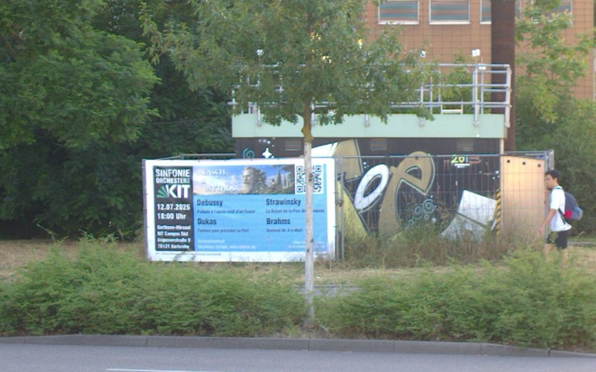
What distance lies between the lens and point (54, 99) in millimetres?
34008

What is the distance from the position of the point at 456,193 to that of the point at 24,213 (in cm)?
1281

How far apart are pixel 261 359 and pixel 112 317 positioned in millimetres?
2945

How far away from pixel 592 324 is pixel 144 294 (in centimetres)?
544

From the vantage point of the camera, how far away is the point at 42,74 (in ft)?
112

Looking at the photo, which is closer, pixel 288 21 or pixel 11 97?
pixel 288 21

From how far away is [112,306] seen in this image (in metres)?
22.4

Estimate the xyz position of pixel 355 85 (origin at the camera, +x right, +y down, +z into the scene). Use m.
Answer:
(0.66, -1.14, 21.36)

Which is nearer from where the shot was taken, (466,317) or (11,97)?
(466,317)

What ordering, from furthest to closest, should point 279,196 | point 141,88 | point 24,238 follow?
point 24,238 > point 141,88 > point 279,196

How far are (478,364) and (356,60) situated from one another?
401 cm

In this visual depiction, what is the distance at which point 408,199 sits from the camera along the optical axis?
32.5 m

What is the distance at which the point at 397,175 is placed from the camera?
106ft

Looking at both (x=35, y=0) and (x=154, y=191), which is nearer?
(x=35, y=0)

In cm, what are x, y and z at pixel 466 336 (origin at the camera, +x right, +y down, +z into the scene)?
(195, 172, 2149)

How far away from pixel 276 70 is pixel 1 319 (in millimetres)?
4697

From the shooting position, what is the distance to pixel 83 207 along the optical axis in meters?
40.2

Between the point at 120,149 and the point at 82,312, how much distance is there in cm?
1826

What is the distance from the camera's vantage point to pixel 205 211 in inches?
1270

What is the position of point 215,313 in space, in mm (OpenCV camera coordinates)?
(-974, 1492, 22070)

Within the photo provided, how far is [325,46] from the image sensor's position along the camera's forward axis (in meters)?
21.3

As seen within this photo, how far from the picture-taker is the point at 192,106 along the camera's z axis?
40378mm

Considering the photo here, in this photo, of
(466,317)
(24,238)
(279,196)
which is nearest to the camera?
(466,317)
